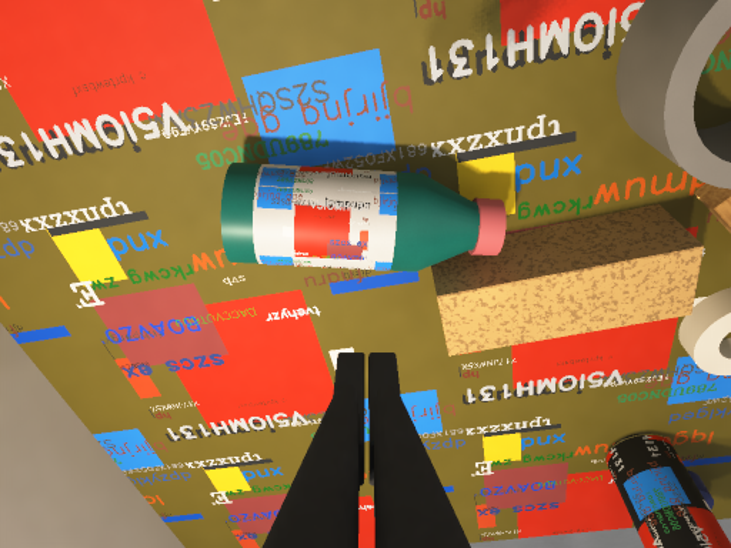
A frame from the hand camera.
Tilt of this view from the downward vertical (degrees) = 35
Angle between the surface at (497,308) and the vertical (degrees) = 90
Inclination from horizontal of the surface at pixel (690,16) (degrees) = 90
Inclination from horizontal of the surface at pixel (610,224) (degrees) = 90
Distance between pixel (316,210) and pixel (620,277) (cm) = 16.0
